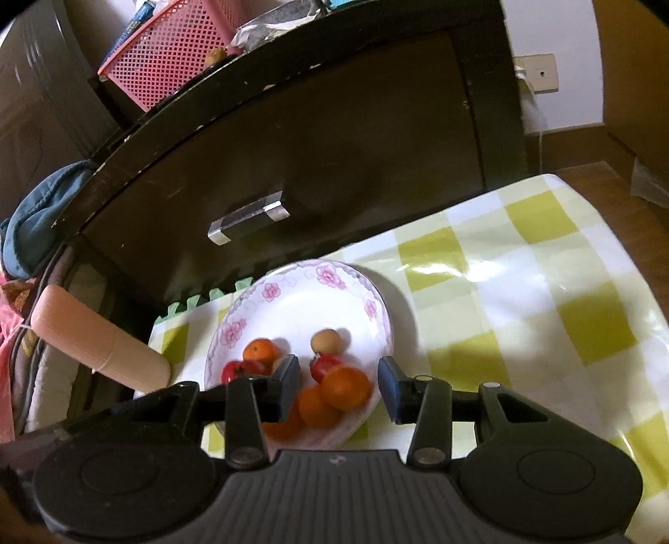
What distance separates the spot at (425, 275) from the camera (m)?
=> about 0.269 m
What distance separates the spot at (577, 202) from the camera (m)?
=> about 0.222 m
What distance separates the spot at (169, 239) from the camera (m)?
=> about 0.323 m
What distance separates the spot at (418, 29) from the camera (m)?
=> about 0.157 m
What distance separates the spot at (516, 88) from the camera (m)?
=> about 0.183 m
